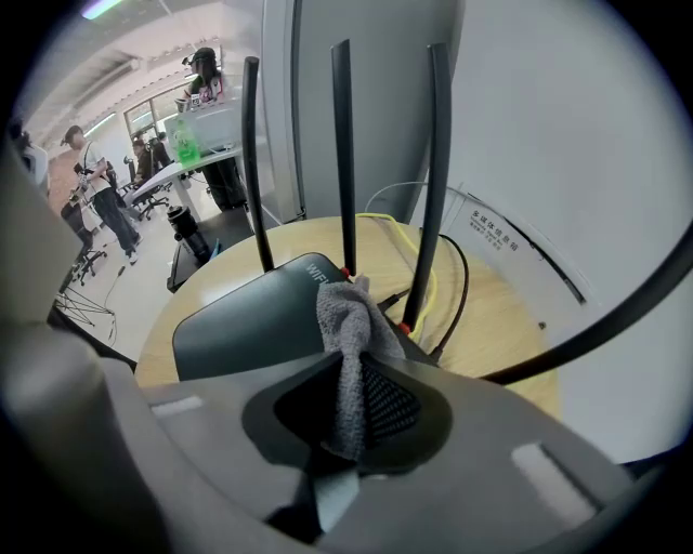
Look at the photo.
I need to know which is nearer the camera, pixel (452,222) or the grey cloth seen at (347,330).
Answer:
The grey cloth seen at (347,330)
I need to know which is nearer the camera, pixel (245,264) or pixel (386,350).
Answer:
Pixel (386,350)
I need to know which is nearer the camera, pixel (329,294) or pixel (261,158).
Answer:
Pixel (329,294)
